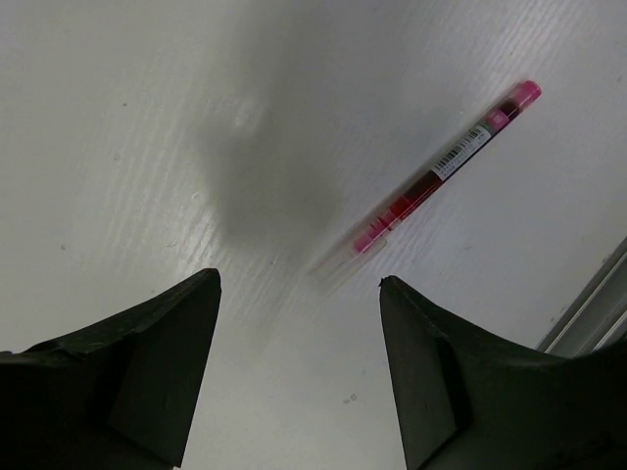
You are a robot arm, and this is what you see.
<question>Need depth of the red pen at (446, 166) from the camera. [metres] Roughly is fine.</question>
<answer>0.18</answer>
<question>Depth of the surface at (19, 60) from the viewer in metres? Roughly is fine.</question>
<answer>0.16</answer>
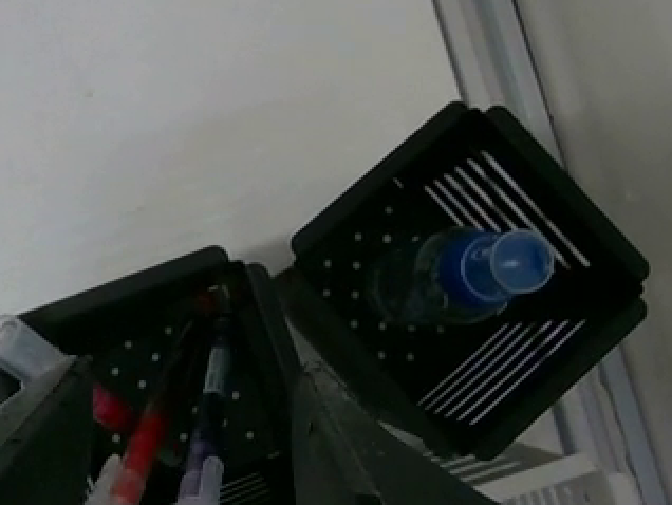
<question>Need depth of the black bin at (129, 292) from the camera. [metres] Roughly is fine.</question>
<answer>0.23</answer>
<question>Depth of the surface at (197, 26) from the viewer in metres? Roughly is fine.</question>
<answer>0.35</answer>
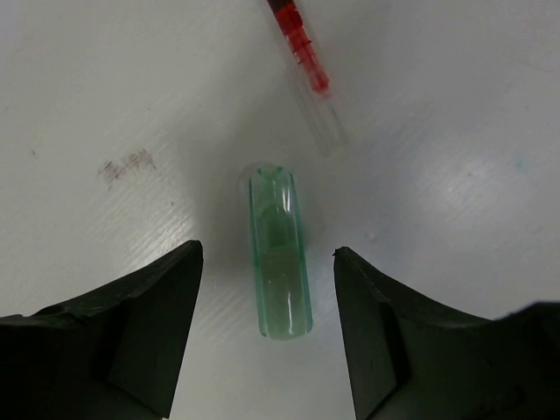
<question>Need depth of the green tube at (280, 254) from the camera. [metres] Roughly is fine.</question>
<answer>0.16</answer>
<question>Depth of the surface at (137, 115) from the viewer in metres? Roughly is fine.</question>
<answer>0.15</answer>
